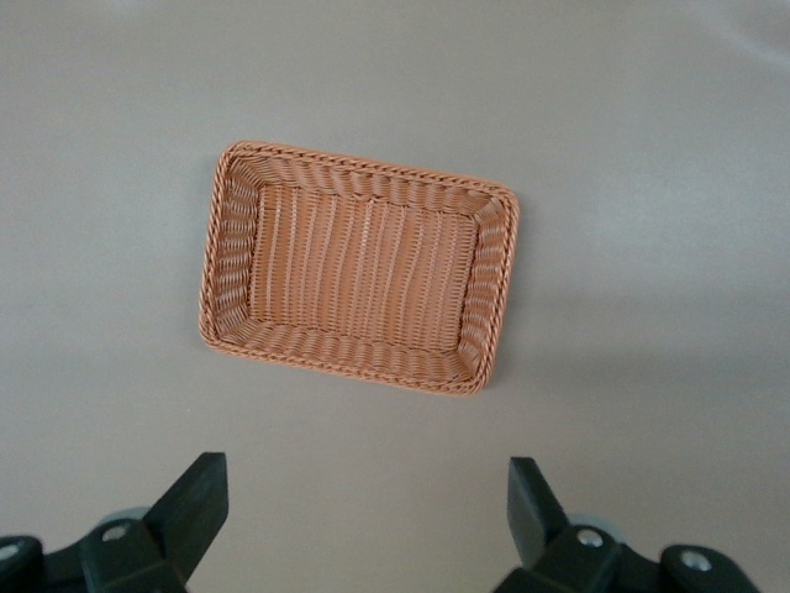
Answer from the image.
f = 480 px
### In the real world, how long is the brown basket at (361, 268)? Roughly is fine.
0.35 m

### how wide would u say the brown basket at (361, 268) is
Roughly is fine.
0.25 m

